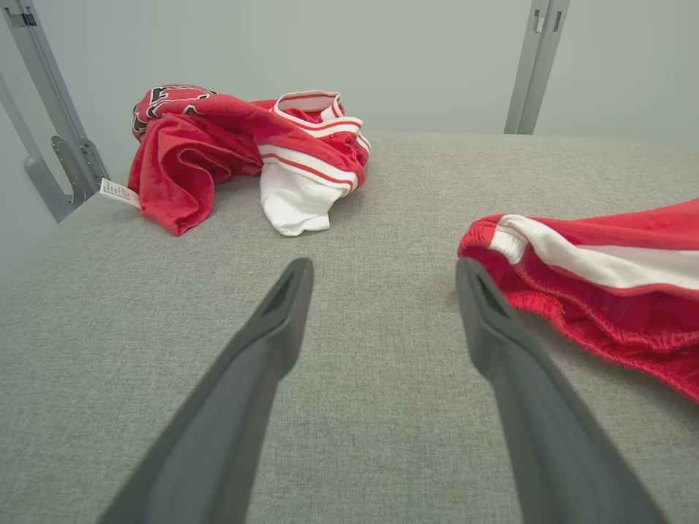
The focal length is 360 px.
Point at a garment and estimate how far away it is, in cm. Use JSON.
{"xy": [213, 137], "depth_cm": 30.1}
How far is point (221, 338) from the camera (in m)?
0.202
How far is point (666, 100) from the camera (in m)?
0.764
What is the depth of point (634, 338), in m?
0.188
